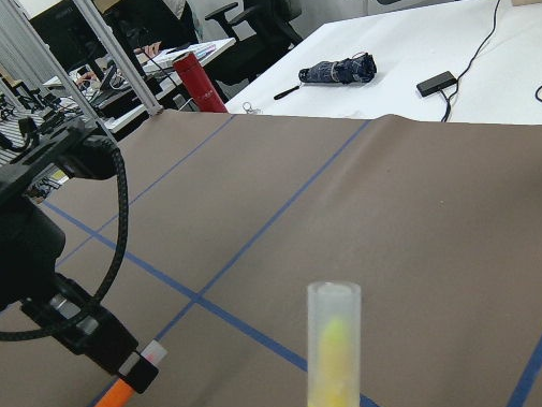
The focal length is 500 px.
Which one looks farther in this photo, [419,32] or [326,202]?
[419,32]

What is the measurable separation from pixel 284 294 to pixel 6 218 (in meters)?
0.350

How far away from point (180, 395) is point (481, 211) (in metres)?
0.382

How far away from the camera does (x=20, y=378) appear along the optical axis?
0.712 m

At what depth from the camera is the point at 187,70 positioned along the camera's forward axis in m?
1.267

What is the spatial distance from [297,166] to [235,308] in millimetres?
285

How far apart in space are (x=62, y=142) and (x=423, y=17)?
127.3 cm

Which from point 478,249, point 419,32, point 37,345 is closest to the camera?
point 478,249

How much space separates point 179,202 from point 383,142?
0.388m

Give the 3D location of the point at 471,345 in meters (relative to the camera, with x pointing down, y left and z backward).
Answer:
(0.121, -0.172, -0.424)

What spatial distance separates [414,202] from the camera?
0.600m

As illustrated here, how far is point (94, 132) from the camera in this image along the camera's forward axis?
0.316m

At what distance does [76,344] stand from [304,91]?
109.7 cm

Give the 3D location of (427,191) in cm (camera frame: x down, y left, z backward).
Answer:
(-1.5, -19.4, -60.5)

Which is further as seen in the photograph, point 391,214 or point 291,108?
point 291,108

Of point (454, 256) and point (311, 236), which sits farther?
point (311, 236)

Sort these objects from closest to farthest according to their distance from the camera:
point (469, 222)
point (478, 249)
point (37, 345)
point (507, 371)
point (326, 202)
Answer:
point (507, 371) → point (478, 249) → point (469, 222) → point (326, 202) → point (37, 345)

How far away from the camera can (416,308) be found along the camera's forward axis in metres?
0.479

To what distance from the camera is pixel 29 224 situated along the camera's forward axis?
0.309 meters

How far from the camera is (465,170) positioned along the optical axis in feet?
1.967

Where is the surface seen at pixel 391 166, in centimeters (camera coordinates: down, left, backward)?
(-5.1, -16.7, -68.1)

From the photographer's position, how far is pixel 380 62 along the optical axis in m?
1.239

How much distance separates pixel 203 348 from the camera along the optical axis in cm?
58.3
